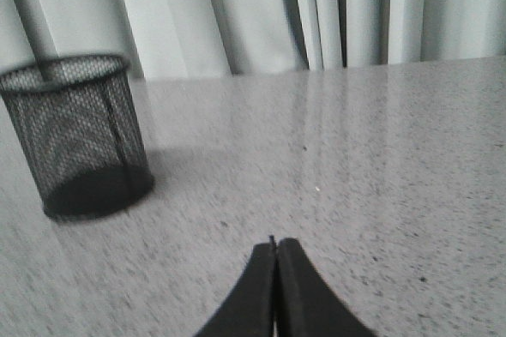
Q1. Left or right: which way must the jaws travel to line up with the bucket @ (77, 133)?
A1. left

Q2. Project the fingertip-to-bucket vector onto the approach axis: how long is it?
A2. 16.2 cm

